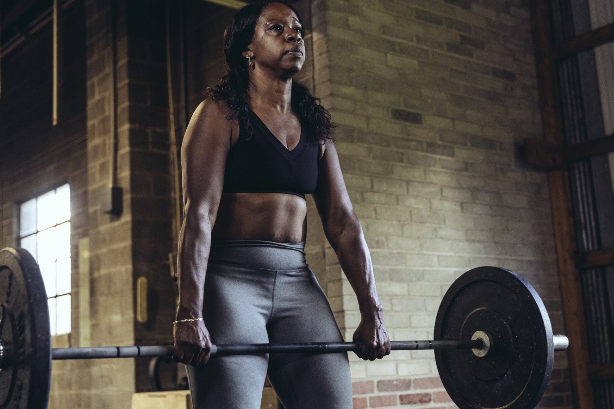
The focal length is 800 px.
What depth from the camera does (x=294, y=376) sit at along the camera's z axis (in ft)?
6.85

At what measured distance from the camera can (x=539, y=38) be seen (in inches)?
219

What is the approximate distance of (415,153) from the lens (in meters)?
4.69

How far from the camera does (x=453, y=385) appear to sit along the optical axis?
2.65 m

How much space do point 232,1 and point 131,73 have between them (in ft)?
6.15

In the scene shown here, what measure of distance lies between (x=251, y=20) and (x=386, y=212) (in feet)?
7.80

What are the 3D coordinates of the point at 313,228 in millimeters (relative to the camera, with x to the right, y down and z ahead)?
(36, 128, 4314)

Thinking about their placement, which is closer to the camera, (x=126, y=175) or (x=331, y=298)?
(x=331, y=298)

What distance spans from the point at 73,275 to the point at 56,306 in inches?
26.2

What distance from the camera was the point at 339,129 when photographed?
4.33 meters

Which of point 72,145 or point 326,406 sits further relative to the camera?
point 72,145

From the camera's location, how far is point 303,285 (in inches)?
84.7

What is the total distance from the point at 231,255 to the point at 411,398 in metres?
2.58

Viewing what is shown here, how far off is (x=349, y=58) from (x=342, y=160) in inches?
24.1

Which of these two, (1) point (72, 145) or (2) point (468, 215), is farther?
(1) point (72, 145)

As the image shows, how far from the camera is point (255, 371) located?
78.4 inches

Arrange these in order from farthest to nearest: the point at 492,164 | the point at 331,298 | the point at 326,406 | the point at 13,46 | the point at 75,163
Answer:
the point at 13,46 → the point at 75,163 → the point at 492,164 → the point at 331,298 → the point at 326,406

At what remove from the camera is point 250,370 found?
198cm

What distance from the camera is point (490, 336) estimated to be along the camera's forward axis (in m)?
2.55

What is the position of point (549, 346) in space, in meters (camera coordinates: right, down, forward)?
(0.73, 0.43, 2.42)

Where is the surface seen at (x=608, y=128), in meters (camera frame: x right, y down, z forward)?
(1.96, -0.49, 5.23)

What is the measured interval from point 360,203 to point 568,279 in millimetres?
1771

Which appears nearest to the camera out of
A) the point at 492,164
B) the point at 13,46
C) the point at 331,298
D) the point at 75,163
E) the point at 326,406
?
the point at 326,406
